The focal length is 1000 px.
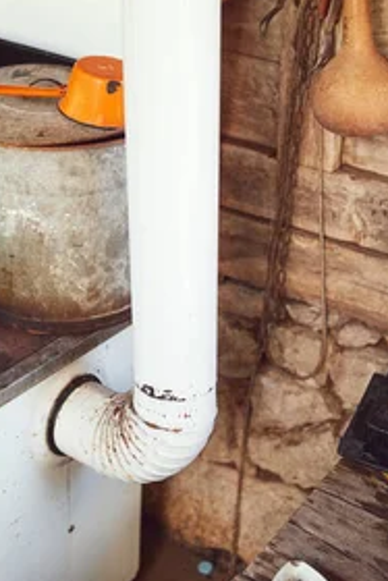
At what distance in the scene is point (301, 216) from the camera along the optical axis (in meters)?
2.39

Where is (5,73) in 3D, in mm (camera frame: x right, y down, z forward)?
(-448, -515, 2331)

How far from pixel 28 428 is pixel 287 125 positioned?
2.95ft

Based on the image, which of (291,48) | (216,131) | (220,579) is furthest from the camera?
(220,579)

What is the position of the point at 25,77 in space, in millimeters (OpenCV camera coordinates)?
(-393, -497, 2295)

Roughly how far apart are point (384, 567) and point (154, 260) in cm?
72

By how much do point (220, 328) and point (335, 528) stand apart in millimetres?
784

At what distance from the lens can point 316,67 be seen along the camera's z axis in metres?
2.11

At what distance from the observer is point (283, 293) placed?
8.23 feet

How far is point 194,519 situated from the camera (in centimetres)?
298

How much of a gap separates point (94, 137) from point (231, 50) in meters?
0.53

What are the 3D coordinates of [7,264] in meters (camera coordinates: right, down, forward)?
(-0.41, -0.06, 2.19)

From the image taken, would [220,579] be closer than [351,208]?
No

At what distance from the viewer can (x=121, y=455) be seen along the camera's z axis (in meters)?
2.14

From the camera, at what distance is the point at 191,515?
9.77 ft

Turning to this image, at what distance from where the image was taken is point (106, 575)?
8.96ft

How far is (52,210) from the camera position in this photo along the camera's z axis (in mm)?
2097

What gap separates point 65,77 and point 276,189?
0.56 metres

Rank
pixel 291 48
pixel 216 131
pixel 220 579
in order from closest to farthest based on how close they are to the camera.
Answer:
pixel 216 131 → pixel 291 48 → pixel 220 579

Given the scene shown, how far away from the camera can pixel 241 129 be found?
2.43 metres

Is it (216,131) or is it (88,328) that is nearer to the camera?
(216,131)

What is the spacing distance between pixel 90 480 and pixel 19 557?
0.85 ft

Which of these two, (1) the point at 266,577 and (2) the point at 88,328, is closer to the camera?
(1) the point at 266,577
